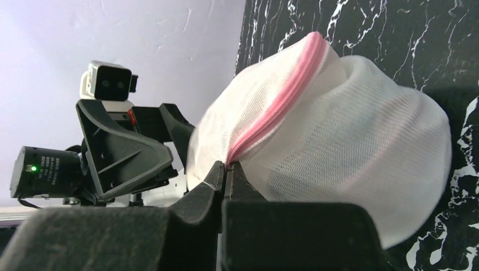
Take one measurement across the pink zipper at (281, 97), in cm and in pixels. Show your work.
Actual span ≈ 7.7 cm
Edge pixels: (245, 150), (322, 39)
Span in the image = sqrt((322 - 245)^2 + (150 - 39)^2) = 135 px
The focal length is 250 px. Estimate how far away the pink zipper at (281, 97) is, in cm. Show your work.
Distance = focal length * actual span / span in the image = 250 * 7.7 / 135 = 14.3 cm
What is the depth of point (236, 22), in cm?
66.6
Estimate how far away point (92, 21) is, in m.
0.568
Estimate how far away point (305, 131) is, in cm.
14.2
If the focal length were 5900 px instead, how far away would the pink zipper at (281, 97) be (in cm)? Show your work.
Distance = focal length * actual span / span in the image = 5900 * 7.7 / 135 = 336.5 cm
